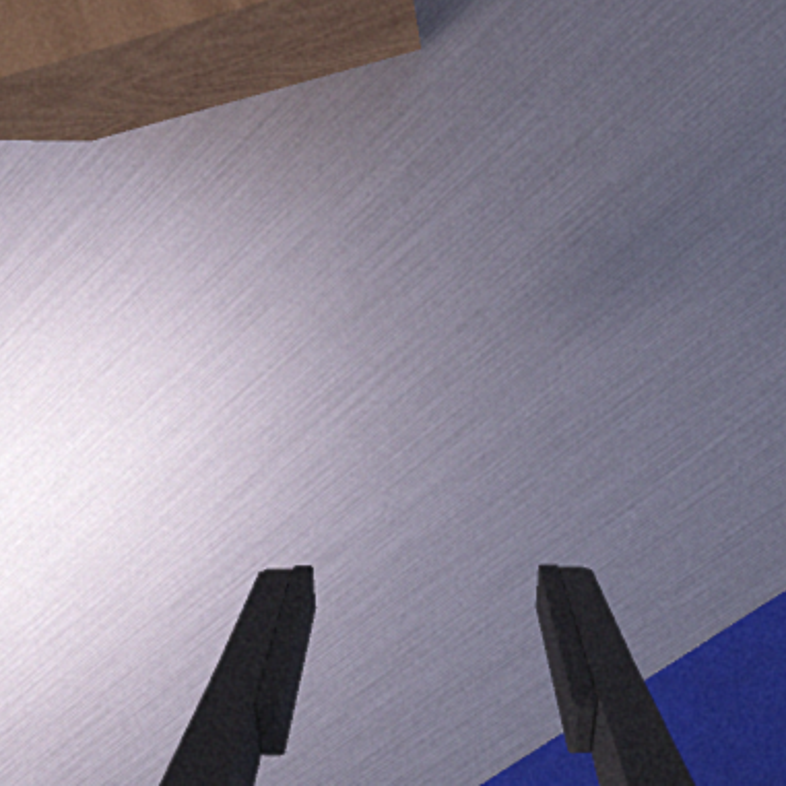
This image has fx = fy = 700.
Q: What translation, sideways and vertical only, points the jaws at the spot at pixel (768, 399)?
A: 6.2 cm right, 0.5 cm up.
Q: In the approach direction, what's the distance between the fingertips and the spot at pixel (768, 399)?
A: About 4.6 cm.
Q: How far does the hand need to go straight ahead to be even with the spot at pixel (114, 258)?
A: About 4.9 cm.
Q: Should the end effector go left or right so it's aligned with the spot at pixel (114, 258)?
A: Left.
